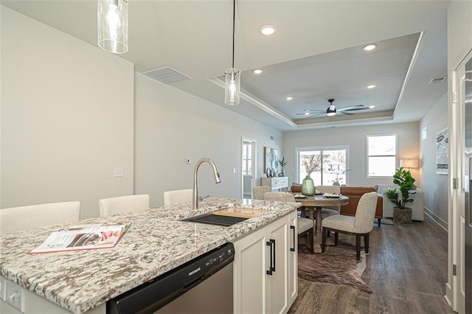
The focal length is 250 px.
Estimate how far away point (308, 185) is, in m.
4.148
